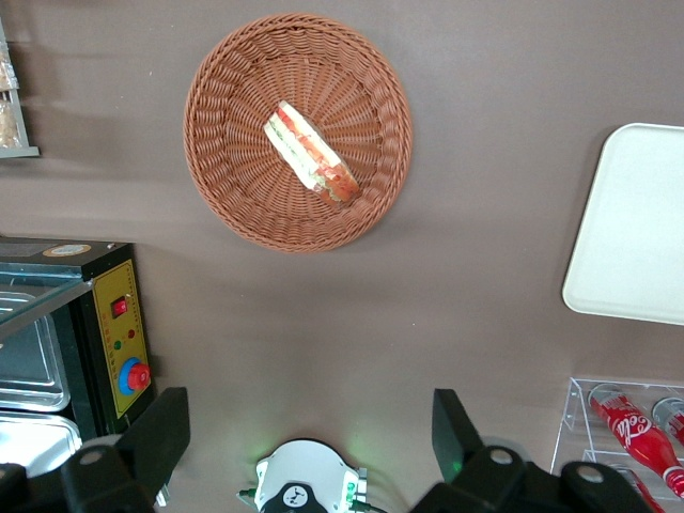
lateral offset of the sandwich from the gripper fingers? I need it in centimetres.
2.2 cm left

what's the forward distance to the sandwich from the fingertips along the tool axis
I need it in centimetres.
about 33.3 cm

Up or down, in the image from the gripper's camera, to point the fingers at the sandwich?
up

